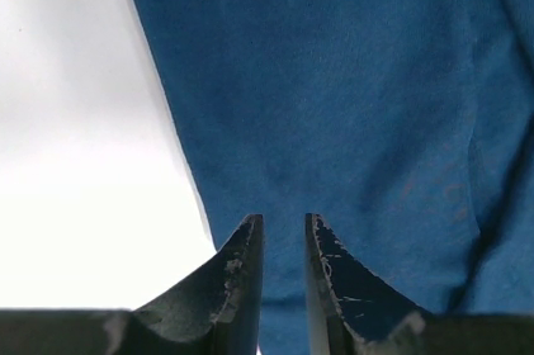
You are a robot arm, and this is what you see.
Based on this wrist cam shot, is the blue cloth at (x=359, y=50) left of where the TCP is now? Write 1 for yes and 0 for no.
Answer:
0
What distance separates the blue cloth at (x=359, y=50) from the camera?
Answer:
18.5 cm
